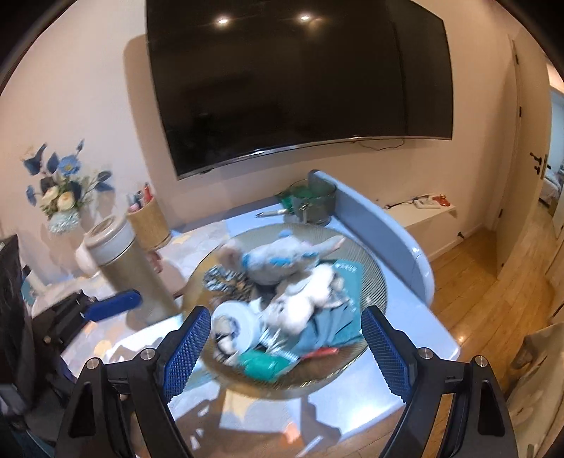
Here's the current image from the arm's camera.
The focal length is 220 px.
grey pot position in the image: (314, 204)
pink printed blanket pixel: Not in the image
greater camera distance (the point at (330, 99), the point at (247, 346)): The point at (330, 99)
